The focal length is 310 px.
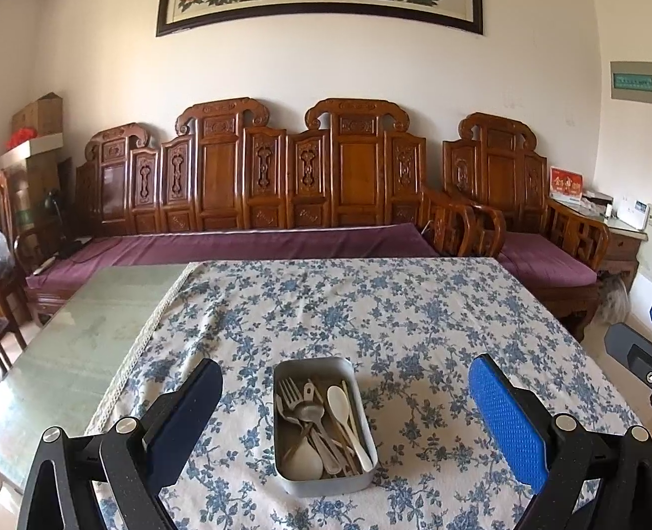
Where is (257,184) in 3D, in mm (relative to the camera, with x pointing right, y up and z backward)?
(-345, 404, -1489)

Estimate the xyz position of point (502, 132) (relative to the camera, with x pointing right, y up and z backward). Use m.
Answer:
(0.968, 0.750, -1.401)

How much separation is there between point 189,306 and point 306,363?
380mm

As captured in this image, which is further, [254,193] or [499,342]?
[254,193]

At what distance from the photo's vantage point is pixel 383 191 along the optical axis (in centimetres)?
149.4

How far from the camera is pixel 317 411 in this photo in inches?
16.89

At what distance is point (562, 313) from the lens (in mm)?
1054

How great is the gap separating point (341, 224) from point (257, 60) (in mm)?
984

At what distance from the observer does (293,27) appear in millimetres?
1236

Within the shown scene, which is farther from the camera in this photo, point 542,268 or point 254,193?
point 254,193

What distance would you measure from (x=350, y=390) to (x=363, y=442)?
0.102 m

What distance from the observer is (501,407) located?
8.2 cm

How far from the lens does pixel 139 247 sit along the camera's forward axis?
1337 mm

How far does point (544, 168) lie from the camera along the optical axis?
143.9 centimetres

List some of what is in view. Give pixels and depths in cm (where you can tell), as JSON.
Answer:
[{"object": "white spoon", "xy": [340, 403], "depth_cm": 43.2}, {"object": "blue-flowered cloth", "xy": [397, 323], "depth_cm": 63.5}, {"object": "armchair", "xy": [547, 258], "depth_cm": 114.7}, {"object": "metal spoon", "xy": [310, 412], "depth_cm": 42.7}, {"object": "grey metal tin", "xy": [296, 487], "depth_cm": 28.9}, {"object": "glass-topped table", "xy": [82, 333]}]

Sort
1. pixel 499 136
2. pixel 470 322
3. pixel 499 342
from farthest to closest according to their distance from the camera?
pixel 499 136 → pixel 470 322 → pixel 499 342

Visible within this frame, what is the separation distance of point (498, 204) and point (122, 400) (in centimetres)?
179.4

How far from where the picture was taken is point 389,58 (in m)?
1.307
